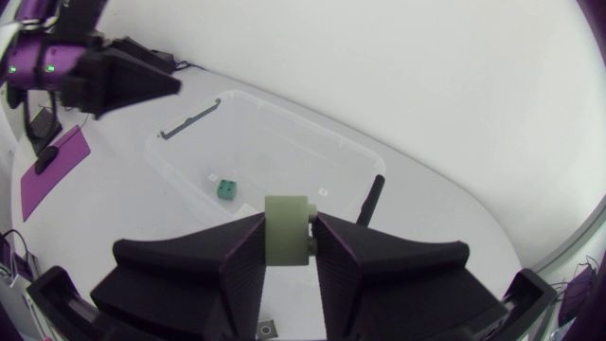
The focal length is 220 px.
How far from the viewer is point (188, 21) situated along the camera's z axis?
685 millimetres

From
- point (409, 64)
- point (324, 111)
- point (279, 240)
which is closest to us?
point (279, 240)

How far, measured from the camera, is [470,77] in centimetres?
36.2

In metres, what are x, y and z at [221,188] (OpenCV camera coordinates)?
(-0.139, 0.054, 0.390)

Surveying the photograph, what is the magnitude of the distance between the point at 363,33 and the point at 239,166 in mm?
435

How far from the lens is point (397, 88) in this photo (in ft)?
1.62

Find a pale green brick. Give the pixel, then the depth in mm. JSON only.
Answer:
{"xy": [287, 234], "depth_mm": 99}

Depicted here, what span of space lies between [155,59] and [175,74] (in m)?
0.71

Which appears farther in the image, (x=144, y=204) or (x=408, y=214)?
(x=408, y=214)

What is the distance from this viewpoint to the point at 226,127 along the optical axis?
37.1 cm

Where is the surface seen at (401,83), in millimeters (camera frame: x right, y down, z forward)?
(273, -195, 481)

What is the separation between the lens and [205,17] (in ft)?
2.10

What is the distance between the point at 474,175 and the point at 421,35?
0.43 meters

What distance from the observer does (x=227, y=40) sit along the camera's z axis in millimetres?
663

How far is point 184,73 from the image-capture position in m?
0.77

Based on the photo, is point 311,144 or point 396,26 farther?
point 396,26

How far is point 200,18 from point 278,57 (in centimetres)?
39.8

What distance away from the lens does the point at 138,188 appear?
0.37 metres
